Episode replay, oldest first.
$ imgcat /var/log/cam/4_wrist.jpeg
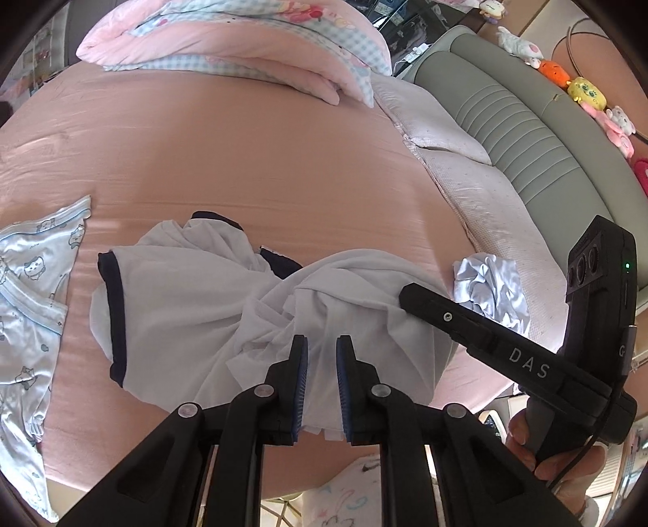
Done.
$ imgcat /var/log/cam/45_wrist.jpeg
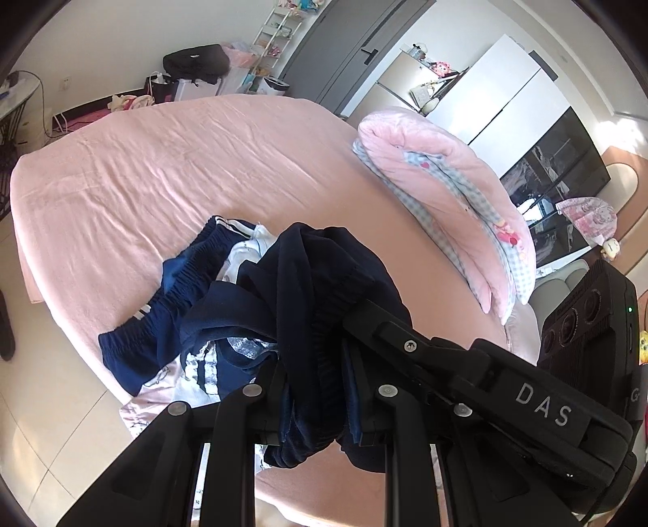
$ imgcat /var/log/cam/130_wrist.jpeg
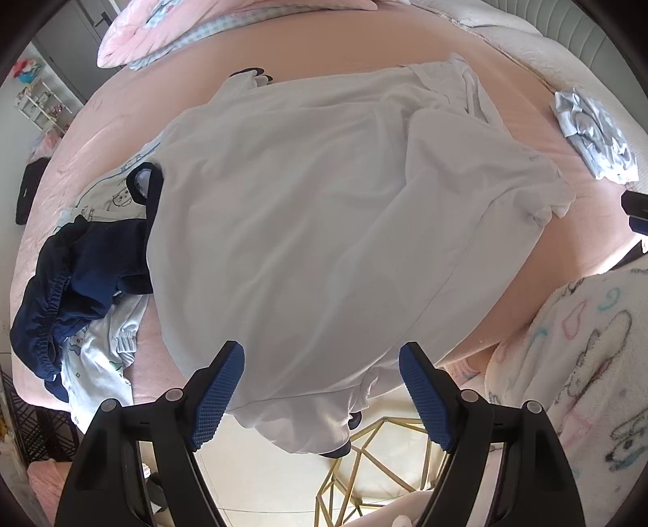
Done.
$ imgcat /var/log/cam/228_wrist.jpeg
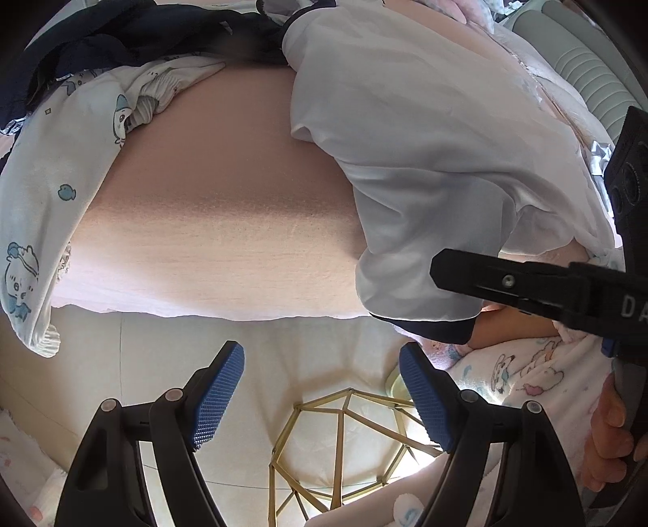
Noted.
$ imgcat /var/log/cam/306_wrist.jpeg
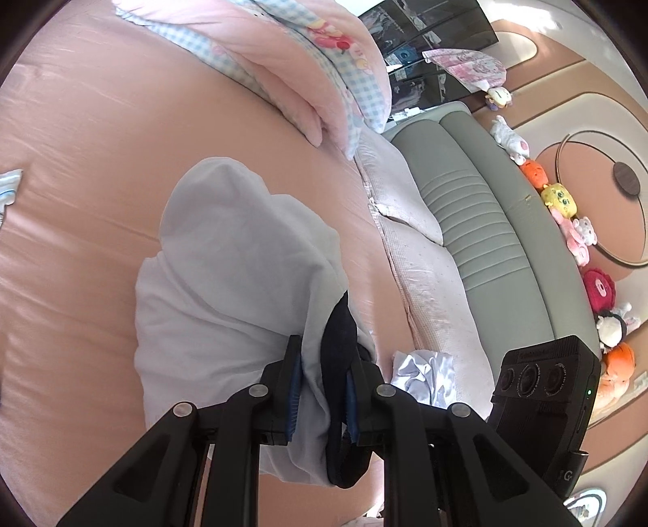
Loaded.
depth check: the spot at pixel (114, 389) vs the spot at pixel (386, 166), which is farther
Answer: spot at pixel (386, 166)
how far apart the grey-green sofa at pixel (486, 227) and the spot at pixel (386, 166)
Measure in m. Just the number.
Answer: 0.469
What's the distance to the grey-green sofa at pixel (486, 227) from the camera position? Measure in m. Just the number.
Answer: 0.830
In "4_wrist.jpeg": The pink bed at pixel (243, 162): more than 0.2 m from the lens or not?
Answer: yes
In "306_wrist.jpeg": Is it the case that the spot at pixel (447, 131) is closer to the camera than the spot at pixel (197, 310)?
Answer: no
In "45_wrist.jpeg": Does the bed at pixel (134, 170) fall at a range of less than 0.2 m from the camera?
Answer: no
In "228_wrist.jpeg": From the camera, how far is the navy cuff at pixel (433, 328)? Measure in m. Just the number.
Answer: 0.123
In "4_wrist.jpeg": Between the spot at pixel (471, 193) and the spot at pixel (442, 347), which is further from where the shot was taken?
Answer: spot at pixel (471, 193)
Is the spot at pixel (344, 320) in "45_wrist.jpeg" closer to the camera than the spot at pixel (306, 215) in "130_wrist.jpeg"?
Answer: yes
